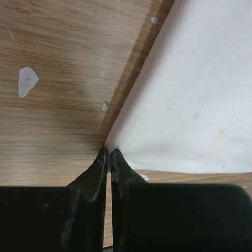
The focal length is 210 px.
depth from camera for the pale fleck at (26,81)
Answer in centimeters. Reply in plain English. I'd say 10.1 cm.
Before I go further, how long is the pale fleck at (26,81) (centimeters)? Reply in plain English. It measures roughly 1.3 cm.
